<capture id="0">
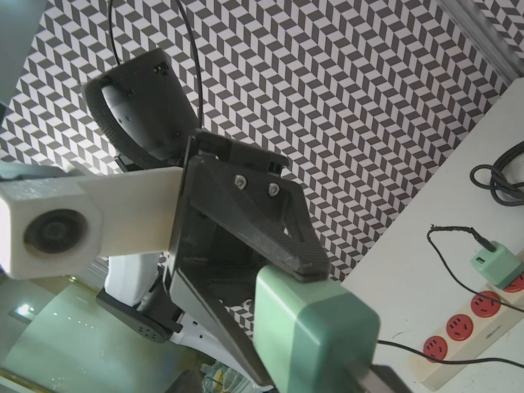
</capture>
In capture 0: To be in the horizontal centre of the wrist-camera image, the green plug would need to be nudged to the left.
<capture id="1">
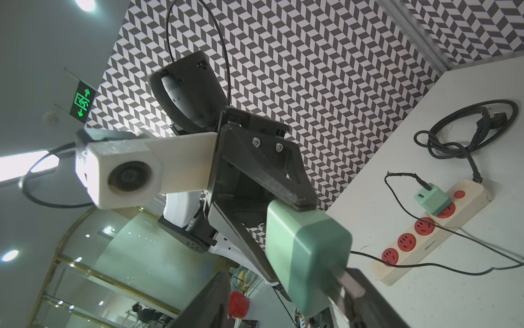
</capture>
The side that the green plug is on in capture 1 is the right.
